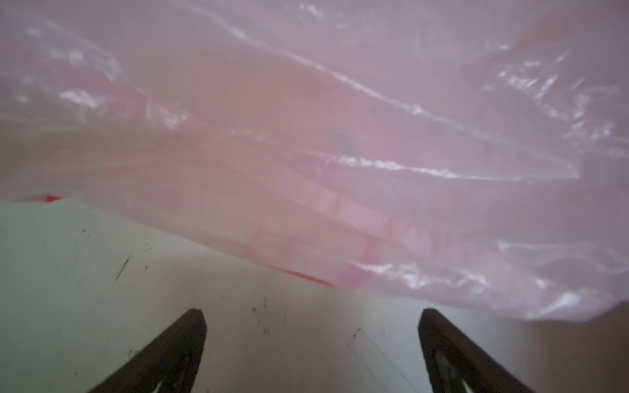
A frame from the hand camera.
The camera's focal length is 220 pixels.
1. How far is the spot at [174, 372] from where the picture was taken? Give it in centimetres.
7.9 centimetres.
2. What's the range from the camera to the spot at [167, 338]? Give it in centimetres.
7.5 centimetres.
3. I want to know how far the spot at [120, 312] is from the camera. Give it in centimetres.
12.9 centimetres.
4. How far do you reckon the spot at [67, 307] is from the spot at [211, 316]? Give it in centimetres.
8.2 centimetres.
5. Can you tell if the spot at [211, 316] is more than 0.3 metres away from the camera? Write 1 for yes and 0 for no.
0
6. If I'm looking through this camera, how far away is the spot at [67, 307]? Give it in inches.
5.0 inches.
